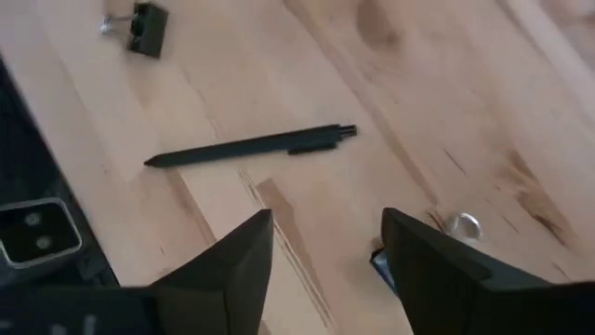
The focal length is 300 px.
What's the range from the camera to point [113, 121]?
0.220 m

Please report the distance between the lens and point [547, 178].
0.145 m

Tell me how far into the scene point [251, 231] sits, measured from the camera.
0.085 m

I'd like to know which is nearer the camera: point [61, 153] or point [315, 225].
point [315, 225]

